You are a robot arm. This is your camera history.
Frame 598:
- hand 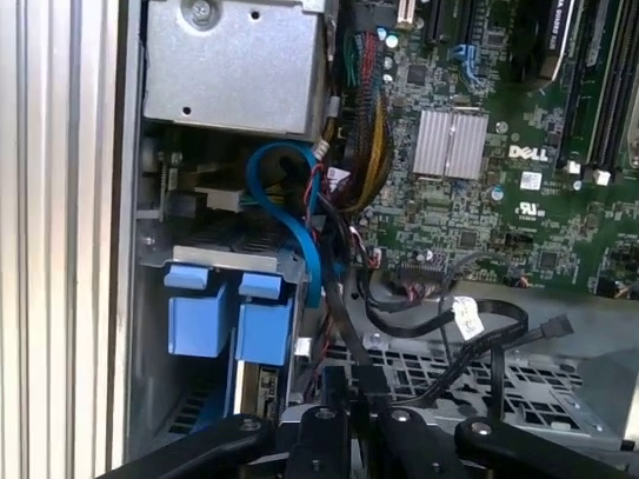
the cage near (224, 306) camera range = 20.4cm
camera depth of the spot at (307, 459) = 9.3cm
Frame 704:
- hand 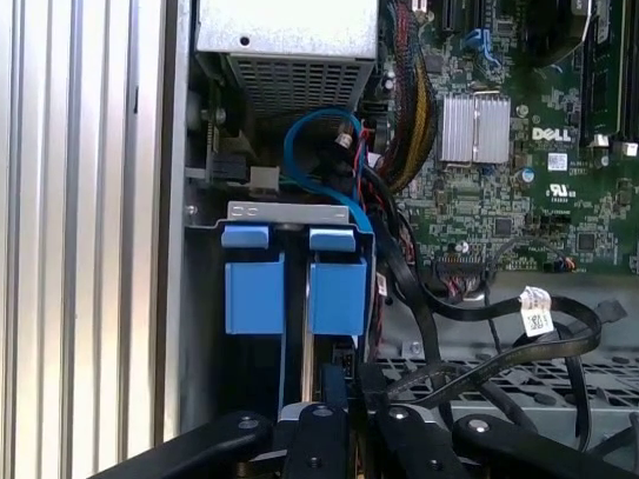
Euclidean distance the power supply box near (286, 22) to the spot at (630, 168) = 26.9cm
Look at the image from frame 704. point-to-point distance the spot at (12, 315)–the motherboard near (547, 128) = 38.8cm
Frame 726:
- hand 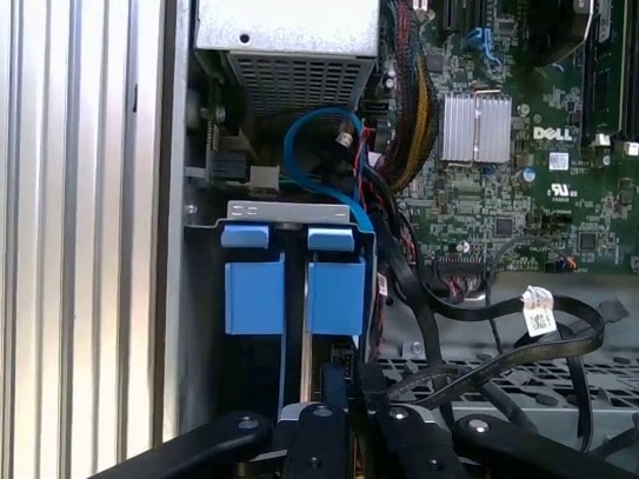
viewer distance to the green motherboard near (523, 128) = 30.6cm
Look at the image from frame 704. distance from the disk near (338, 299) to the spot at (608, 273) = 23.8cm
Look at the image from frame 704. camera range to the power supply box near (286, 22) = 15.9cm
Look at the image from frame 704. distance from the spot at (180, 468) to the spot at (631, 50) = 35.4cm
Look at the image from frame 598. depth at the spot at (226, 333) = 21.2cm
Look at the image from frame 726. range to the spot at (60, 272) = 31.9cm
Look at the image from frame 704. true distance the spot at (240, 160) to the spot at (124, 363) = 21.3cm
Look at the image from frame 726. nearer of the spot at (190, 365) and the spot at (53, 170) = the spot at (190, 365)
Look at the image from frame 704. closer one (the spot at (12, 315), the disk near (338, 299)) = the disk near (338, 299)
